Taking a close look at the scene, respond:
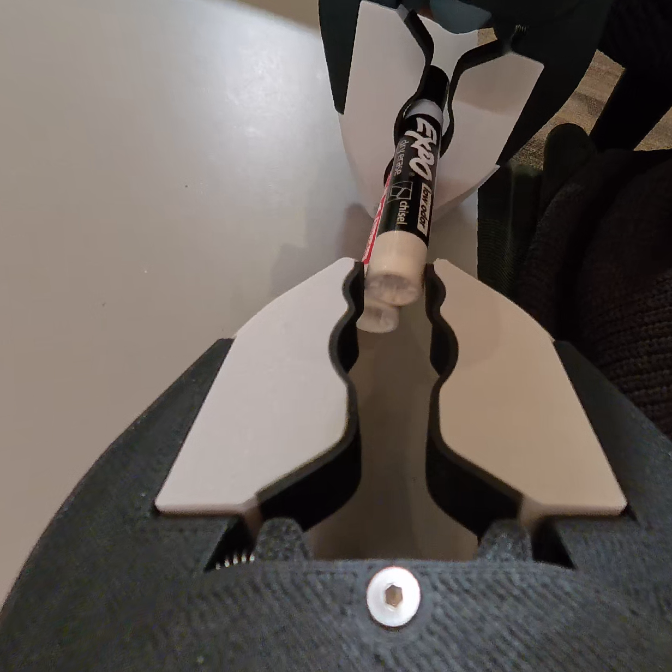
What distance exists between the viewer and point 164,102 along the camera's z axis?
22.3 cm

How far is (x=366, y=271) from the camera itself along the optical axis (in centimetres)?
13.2

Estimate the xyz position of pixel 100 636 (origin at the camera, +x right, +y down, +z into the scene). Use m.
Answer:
(-0.025, 0.034, 0.058)

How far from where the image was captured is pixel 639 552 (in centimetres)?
5.5

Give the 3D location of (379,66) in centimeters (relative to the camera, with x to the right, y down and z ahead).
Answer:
(1.7, -9.8, 15.0)

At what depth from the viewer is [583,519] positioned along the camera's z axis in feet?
0.197

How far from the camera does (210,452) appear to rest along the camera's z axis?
7.7 centimetres

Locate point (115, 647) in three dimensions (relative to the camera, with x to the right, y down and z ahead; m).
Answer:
(-0.022, 0.032, 0.053)

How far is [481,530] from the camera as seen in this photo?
2.89 inches

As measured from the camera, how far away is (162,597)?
0.185ft

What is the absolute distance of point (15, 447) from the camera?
0.161m

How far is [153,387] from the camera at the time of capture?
0.174 meters
